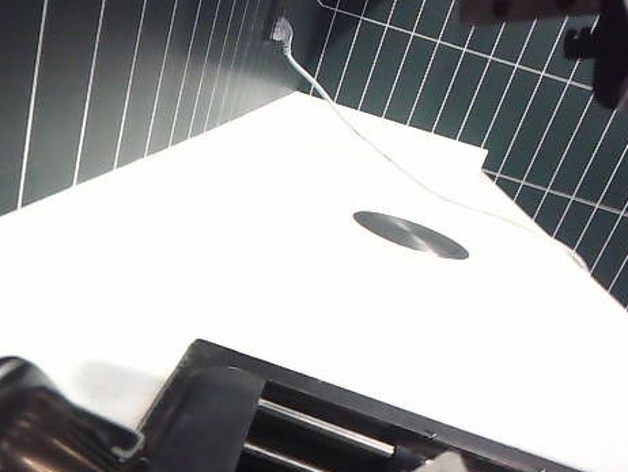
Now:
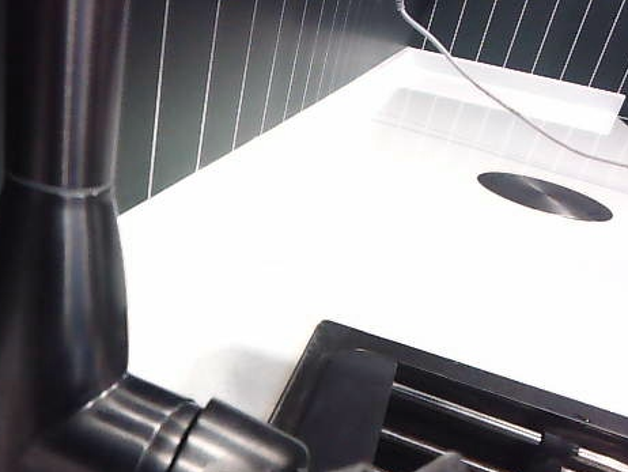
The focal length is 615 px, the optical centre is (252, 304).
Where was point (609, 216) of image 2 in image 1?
[466, 255]
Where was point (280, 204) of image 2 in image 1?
[163, 227]
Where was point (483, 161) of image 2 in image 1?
[359, 200]
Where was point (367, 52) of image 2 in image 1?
[257, 92]
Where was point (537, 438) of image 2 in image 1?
[390, 451]
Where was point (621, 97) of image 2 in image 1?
[484, 151]
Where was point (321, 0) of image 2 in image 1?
[208, 36]
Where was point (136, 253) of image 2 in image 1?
[2, 264]
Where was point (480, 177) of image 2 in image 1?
[355, 215]
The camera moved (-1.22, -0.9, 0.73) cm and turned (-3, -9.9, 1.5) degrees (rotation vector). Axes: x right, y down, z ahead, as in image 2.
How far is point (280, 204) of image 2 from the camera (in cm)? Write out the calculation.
Match in image 1: (163, 227)
Lens distortion: small
Corrected for the turn = (163, 227) rotated by (3, 9.9, -1.5) degrees = (267, 196)
Shift in x = 267 - 280 = -13 px
Pixels from centre = 267 - 252 = 15 px
Depth = (focal length · move right - pixels from centre · move ahead) / shift = (615 · (-1.22) - 15 · 0.73) / (-13) = (-750.3 - 10.95) / (-13) = -761.25 / (-13) = 58.6 cm
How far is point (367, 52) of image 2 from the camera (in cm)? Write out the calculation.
Match in image 1: (257, 92)
Lens distortion: small
Corrected for the turn = (257, 92) rotated by (3, 9.9, -1.5) degrees = (359, 50)
Shift in x = 359 - 367 = -8 px, too small to triangulate
Depth by eye ≈ 102.5 cm
